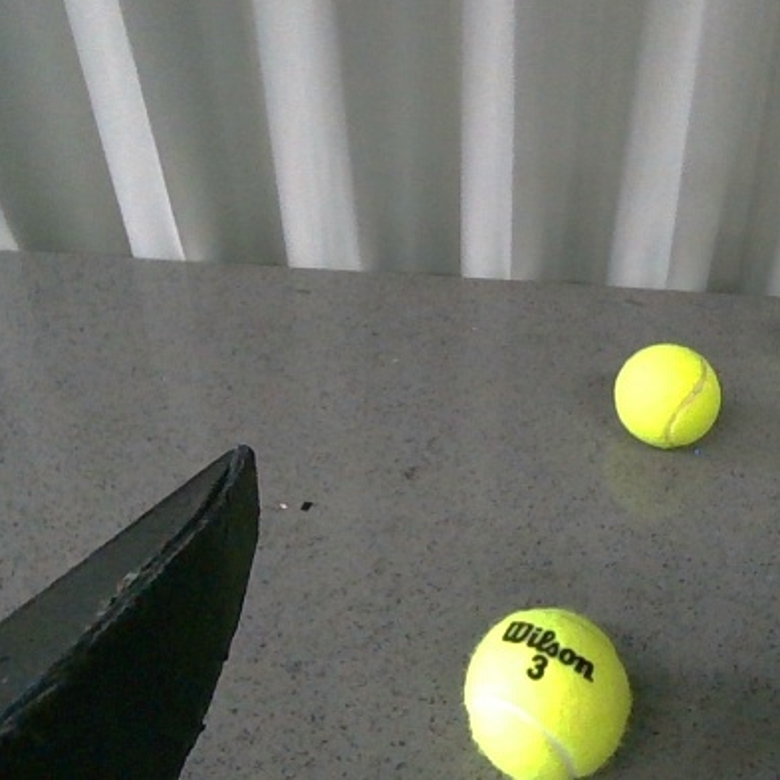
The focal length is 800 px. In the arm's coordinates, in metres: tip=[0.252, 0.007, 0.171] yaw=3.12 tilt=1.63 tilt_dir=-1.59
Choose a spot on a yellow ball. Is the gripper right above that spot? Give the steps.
Yellow ball: pixel (546, 691)
Where the gripper would land: below the image
Error right in the image ≈ 0.013 m
Error up in the image ≈ 0.125 m
Image right, in the arm's axes = (cos(yaw), sin(yaw)) = (cos(3.12), sin(3.12)) = (-1.000, 0.022)
Image up, in the arm's axes = (-sin(yaw), cos(yaw)) = (-0.022, -1.000)
Move = error right · image right + error up · image up = 0.013 · (-1.000, 0.022) + 0.125 · (-0.022, -1.000) = (-0.016, -0.125) m
New position = tip + move = (0.252, 0.007) + (-0.016, -0.125) = (0.236, -0.118) m
Distance to move = √((-0.016)² + (-0.125)²) = 0.126 m
Lined up (within 0.02 m)? 0.126 ≥ 0.02, so no
